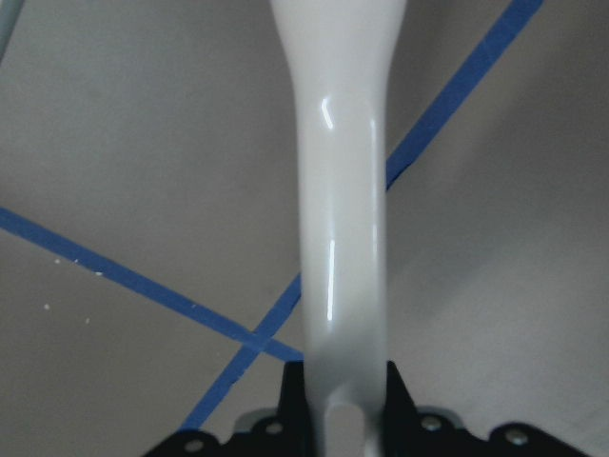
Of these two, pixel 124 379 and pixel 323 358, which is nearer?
pixel 323 358

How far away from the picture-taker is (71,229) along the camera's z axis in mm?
190

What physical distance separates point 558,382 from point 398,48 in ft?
0.65

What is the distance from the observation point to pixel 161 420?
0.797ft

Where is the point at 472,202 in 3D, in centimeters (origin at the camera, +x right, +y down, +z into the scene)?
(7.2, -1.2, 19.1)

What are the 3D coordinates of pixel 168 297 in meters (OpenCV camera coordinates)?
(-0.064, 0.032, 0.207)

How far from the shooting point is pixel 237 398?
23.7 cm

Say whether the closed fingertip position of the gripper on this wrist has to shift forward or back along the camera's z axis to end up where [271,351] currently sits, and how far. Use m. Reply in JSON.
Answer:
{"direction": "forward", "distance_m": 0.063}

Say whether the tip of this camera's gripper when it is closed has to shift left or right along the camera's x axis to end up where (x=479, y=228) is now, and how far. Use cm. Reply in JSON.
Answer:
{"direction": "right", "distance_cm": 6.5}

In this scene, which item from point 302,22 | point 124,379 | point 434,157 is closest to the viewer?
point 302,22

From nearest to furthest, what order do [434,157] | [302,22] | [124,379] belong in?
[302,22] < [434,157] < [124,379]

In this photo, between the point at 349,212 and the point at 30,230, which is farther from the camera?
the point at 30,230

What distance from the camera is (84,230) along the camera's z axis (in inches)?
7.49

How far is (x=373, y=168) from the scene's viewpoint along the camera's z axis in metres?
0.12

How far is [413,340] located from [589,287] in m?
0.09

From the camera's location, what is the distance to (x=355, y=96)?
11.2cm

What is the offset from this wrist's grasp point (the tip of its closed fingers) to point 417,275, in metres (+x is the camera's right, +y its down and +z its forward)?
(0.040, -0.037, 0.046)

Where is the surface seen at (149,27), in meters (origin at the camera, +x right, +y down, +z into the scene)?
(-0.055, -0.072, 0.156)

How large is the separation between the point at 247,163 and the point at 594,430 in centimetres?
25.6

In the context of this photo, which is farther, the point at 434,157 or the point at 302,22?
the point at 434,157

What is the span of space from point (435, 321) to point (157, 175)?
0.15 metres

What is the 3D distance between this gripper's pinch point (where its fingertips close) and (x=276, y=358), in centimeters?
7.1

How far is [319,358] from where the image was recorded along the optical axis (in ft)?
0.40

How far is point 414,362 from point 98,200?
17.1 cm

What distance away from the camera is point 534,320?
22.1 cm

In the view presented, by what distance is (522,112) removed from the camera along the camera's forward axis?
0.17m

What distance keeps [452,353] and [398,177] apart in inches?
4.08
